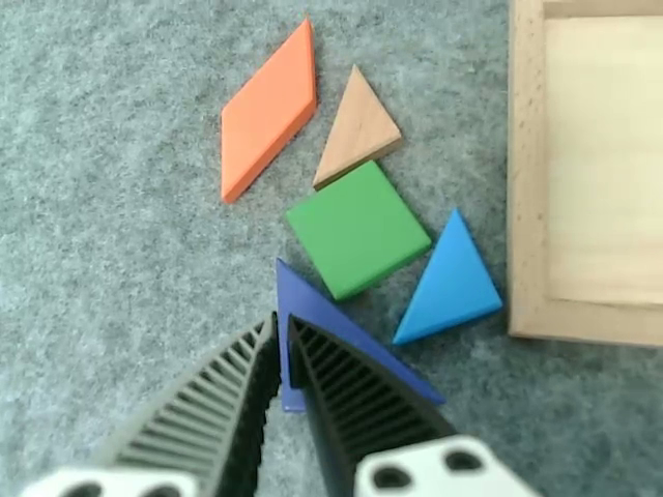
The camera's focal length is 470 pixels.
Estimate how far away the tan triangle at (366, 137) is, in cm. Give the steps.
Physical span ≈ 2.4 cm
Endpoints: (332, 126), (396, 148)
Span in pixels = √((396 - 332)² + (148 - 126)²) = 68 px
Distance from the camera = focal length × physical span / span in pixels = 470 × 2.4 / 68 = 16.6 cm
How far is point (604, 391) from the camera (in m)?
0.138
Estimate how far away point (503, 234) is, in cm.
15.5
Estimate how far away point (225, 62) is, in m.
0.185
